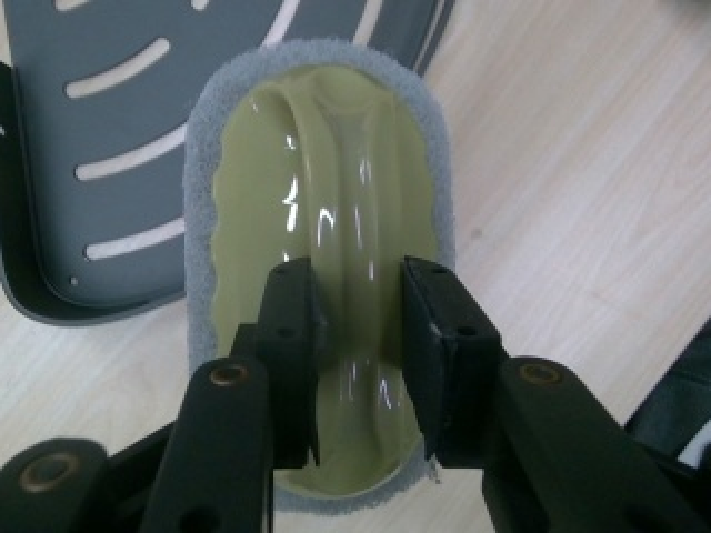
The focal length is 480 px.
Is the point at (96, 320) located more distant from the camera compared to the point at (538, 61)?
No
